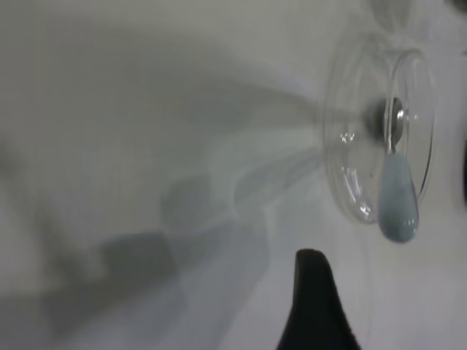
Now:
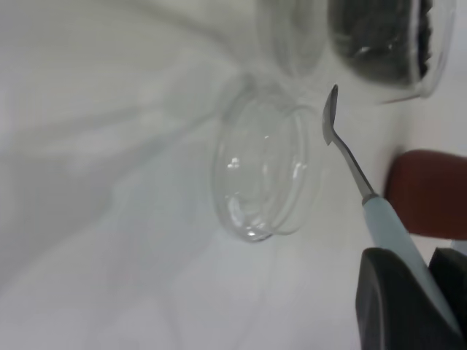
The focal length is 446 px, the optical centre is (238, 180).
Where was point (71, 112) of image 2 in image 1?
[186, 47]
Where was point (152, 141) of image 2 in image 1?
[267, 94]
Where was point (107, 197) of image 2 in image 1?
[227, 161]
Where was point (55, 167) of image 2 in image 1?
[174, 118]
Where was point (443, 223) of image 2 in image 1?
out of view
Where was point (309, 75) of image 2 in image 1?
[400, 28]
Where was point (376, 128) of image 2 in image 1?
[455, 98]
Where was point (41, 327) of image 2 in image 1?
[168, 329]
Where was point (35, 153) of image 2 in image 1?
[152, 97]
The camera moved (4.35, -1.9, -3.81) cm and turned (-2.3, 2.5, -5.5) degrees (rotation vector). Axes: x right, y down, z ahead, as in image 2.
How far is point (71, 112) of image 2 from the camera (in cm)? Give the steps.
Same point in image 1: (186, 47)
Lens distortion: small
Corrected for the turn = (186, 47) rotated by (2.3, -2.5, 5.5) degrees = (180, 21)
Disparity in x = 180 - 71 = 109 px
Pixels from centre = 180 - 238 = -58 px
Depth = (focal length × move right - pixels from centre × move ahead) / disparity = (446 × 4.35 - (-58) × (-3.81)) / 109 = (1940.1 - 220.98) / 109 = 1719.12 / 109 = 15.8 cm
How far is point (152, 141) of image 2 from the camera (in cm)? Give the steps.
Same point in image 1: (267, 94)
Lens distortion: small
Corrected for the turn = (267, 94) rotated by (2.3, -2.5, 5.5) degrees = (257, 78)
Disparity in x = 257 - 152 = 105 px
Pixels from centre = 257 - 238 = 19 px
Depth = (focal length × move right - pixels from centre × move ahead) / disparity = (446 × 4.35 - 19 × (-3.81)) / 105 = (1940.1 - (-72.39)) / 105 = 2012.49 / 105 = 19.2 cm
